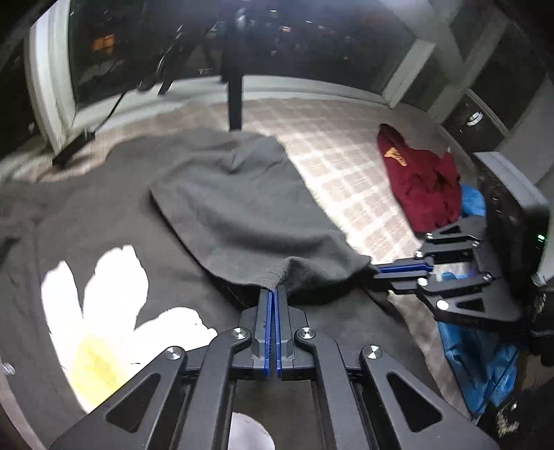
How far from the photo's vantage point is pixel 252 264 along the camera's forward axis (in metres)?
0.15

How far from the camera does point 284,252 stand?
0.496ft

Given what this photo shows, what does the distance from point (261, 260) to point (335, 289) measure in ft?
0.21

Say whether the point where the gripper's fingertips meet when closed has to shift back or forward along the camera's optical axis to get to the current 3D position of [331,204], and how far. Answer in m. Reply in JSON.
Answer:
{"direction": "forward", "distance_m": 0.093}

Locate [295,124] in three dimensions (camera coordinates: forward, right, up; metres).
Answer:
(0.289, 0.032, 0.164)

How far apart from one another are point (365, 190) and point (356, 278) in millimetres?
141

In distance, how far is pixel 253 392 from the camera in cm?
11.7

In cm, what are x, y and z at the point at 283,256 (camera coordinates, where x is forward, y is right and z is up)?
(15.1, 0.7, -1.7)

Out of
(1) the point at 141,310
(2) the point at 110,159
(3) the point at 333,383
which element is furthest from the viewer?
(2) the point at 110,159

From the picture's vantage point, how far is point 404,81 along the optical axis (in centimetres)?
48.4

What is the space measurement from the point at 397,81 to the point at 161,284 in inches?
32.85

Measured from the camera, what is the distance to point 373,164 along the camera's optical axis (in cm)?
29.9

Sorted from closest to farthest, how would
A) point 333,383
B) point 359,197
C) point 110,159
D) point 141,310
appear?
1. point 333,383
2. point 141,310
3. point 110,159
4. point 359,197

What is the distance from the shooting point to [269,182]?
0.623 feet

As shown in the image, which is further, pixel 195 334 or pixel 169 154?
pixel 169 154

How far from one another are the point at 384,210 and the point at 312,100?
0.877 ft

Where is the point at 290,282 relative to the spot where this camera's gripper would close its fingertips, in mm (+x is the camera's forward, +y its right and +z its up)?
(11, 11, 1)

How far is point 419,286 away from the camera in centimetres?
12.2

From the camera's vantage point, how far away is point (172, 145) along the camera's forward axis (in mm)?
194

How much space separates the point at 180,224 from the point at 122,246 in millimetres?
54

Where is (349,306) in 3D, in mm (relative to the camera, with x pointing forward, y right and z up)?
(159, 61, -59)

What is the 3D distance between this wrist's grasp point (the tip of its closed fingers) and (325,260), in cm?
4.5

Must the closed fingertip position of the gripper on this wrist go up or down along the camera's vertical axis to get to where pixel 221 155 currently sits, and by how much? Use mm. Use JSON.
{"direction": "up", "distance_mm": 108}

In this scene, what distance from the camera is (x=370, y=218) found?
23.1cm

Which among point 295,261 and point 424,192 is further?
point 424,192

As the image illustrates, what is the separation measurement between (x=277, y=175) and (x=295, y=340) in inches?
6.05

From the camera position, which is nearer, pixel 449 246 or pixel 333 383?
pixel 333 383
